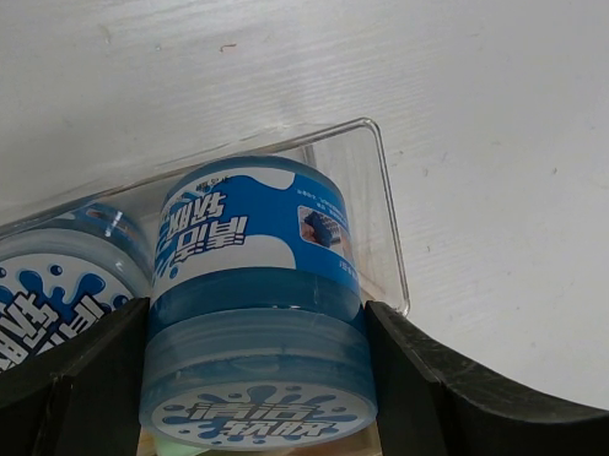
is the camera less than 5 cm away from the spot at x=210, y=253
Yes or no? No
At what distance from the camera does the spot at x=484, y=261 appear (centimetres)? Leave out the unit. 28.9
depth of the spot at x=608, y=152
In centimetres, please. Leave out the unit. 29.2
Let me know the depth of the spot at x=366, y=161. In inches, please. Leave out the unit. 9.5
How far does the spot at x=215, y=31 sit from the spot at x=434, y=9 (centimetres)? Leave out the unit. 10.2
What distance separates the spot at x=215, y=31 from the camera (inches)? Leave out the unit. 7.9
